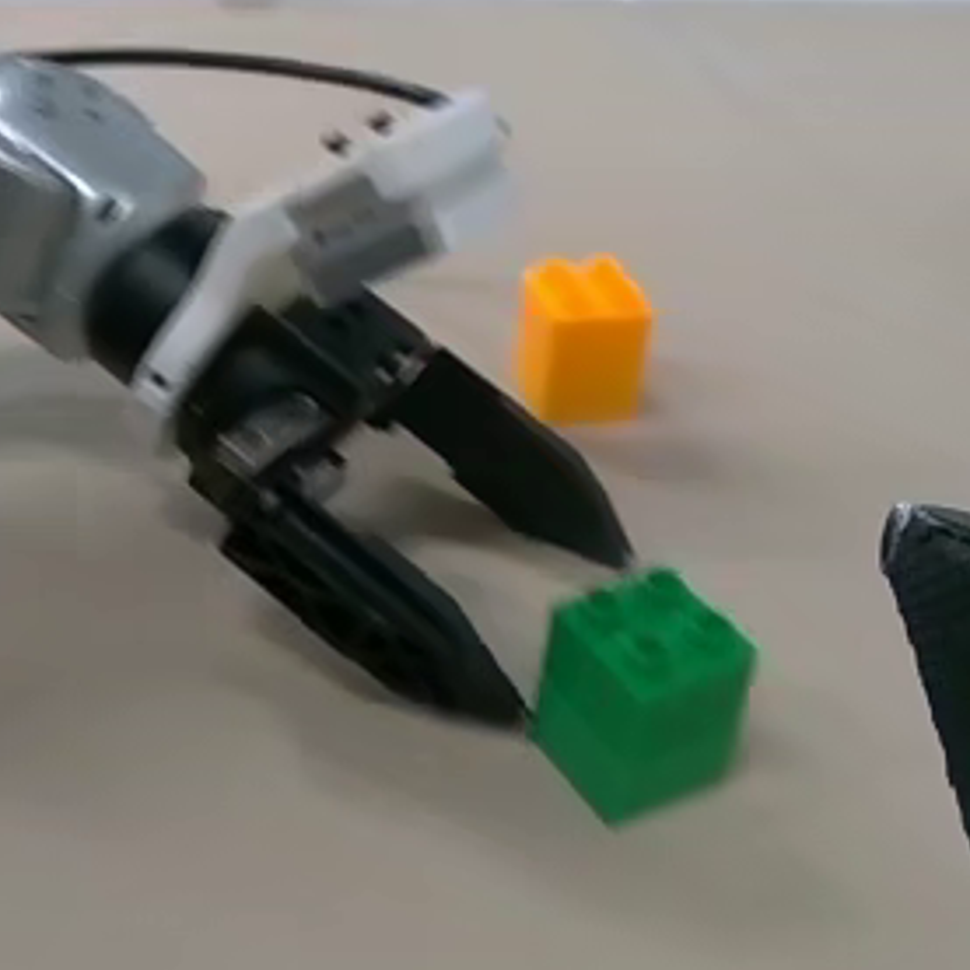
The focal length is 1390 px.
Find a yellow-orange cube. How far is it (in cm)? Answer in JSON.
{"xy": [586, 316], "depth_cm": 38.3}
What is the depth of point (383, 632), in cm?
29.6
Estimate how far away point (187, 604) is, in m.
0.325
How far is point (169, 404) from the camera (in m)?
0.307
